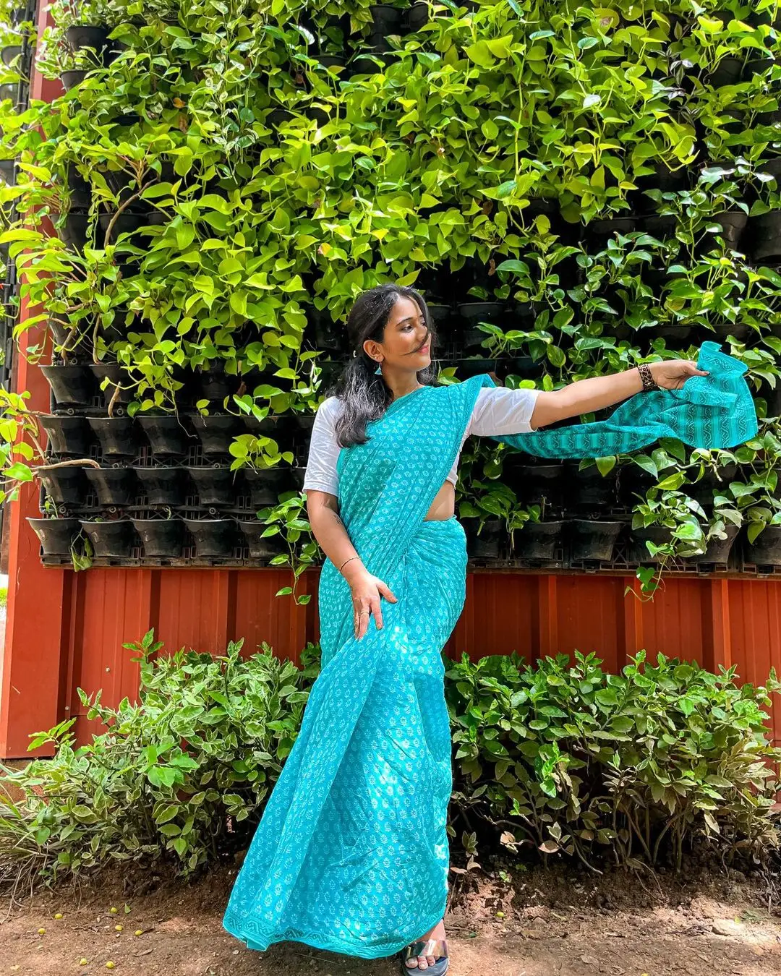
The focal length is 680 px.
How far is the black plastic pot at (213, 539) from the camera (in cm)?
258.4
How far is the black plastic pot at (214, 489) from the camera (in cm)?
256.4
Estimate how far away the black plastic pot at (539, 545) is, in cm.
243.2
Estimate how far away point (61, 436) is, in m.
2.707
